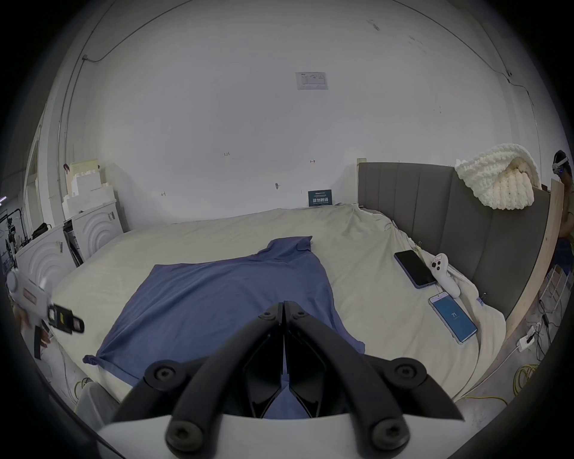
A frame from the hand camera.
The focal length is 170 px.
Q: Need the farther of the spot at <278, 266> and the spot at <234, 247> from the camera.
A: the spot at <234, 247>
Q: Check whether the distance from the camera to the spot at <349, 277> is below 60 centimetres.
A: yes
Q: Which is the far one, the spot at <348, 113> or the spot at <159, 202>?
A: the spot at <159, 202>
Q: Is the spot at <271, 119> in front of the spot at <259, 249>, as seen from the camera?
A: no
